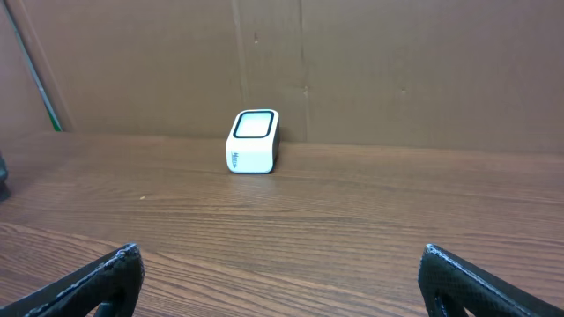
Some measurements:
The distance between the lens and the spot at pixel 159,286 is 320 mm.
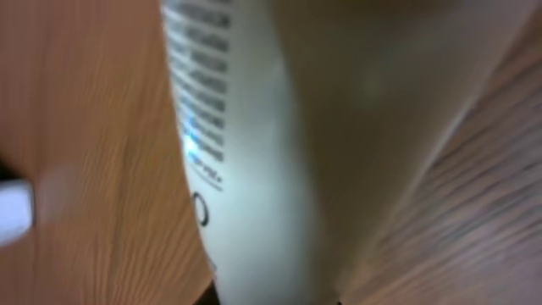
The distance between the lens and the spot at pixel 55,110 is 227 mm.
